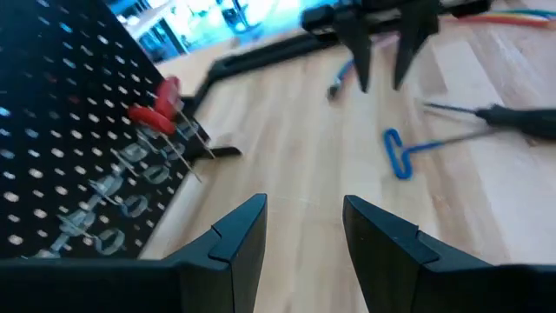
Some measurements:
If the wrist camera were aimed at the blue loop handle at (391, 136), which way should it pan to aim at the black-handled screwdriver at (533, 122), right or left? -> Right
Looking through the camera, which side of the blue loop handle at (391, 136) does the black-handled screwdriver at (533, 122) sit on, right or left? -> Right
